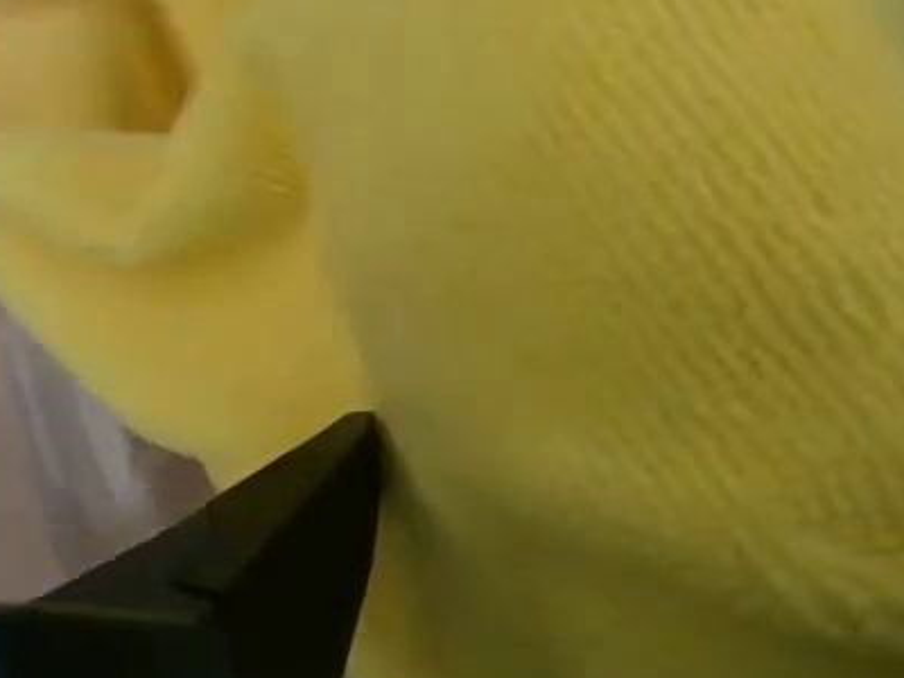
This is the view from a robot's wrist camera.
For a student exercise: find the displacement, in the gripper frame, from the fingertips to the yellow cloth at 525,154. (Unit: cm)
Left: 0.6 centimetres, up: 4.6 centimetres, back: 2.4 centimetres.
